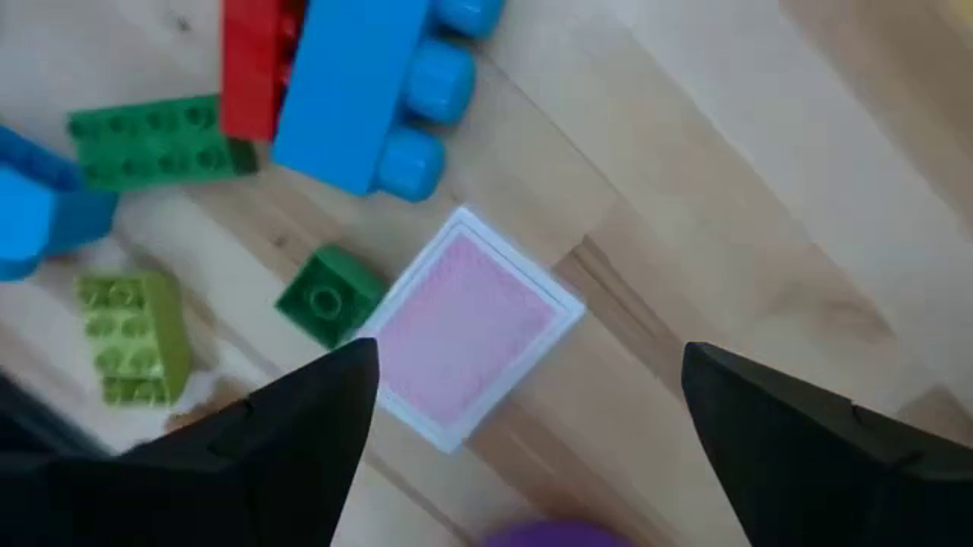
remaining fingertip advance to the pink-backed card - 9.0 cm
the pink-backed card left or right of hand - left
